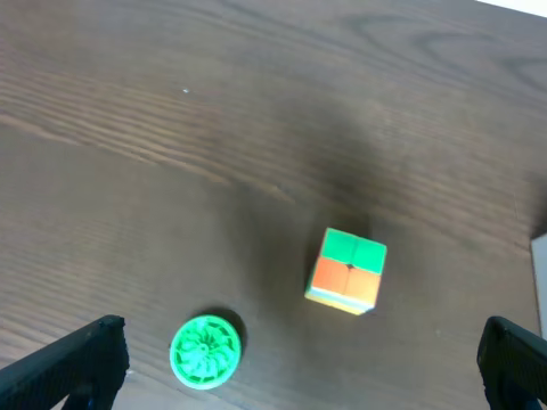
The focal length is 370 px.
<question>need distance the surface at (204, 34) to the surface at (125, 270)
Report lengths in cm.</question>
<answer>27.7</answer>
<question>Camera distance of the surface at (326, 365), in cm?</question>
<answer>29.6</answer>
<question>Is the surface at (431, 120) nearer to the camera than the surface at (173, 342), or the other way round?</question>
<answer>surface at (173, 342)</answer>
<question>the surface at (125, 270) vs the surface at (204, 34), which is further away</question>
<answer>surface at (204, 34)</answer>
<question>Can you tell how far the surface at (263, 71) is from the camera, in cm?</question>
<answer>41.1</answer>
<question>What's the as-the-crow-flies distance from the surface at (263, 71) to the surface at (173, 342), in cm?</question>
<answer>29.0</answer>
